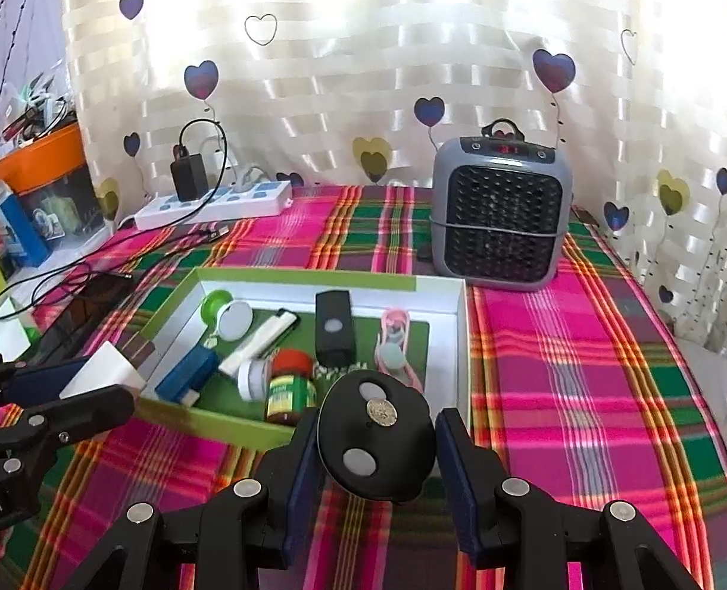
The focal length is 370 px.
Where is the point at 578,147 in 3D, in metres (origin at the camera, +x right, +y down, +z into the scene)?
(0.306, -0.221, 0.434)

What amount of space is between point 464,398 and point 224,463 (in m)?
0.152

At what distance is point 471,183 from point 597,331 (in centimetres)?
16.6

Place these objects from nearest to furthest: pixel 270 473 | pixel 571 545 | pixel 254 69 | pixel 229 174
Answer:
1. pixel 571 545
2. pixel 270 473
3. pixel 254 69
4. pixel 229 174

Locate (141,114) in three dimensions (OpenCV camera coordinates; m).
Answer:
(-0.392, -0.327, 0.505)

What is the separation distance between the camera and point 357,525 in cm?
16.5

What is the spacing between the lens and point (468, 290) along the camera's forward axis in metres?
0.322

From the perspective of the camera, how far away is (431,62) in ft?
1.376

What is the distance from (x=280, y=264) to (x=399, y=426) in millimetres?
291

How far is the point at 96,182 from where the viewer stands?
0.474 meters

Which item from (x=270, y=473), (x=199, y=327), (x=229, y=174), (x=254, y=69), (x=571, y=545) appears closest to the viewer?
(x=571, y=545)

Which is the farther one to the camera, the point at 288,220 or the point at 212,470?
the point at 288,220

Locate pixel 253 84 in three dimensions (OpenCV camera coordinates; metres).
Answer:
(-0.164, -0.315, 0.465)

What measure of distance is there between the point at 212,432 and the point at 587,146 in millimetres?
553

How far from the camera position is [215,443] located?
0.685 feet

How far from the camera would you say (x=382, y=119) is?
486 millimetres

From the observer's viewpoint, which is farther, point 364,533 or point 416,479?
point 364,533

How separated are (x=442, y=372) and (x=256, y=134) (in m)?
0.466

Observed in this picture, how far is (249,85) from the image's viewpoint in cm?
46.5

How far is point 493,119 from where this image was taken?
0.458 metres

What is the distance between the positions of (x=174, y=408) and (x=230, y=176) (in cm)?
48.1

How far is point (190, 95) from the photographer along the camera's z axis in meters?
0.481
